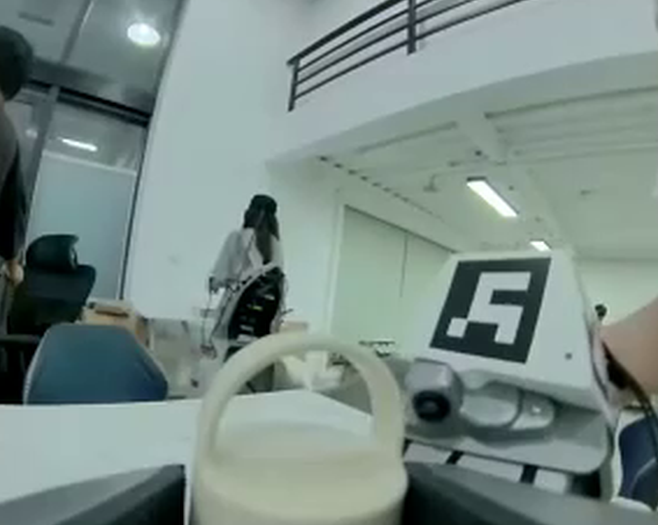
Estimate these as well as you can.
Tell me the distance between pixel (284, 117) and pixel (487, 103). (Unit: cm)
210 centimeters
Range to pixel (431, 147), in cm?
348 centimeters
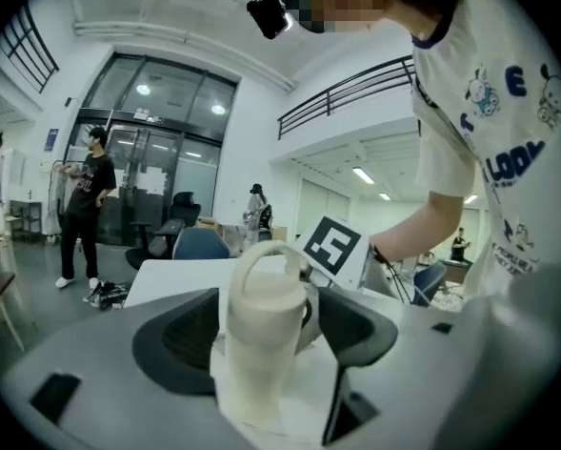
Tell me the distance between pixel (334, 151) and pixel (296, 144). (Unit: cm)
94 centimeters
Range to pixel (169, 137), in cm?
222 centimeters
